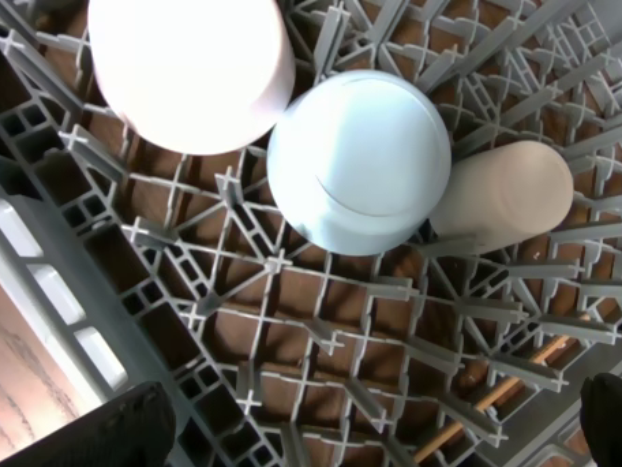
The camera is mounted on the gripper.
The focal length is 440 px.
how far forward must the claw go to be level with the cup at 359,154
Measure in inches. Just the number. 7.0
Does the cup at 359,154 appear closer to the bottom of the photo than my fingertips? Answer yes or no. No.
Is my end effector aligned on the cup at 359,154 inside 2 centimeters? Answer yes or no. Yes.
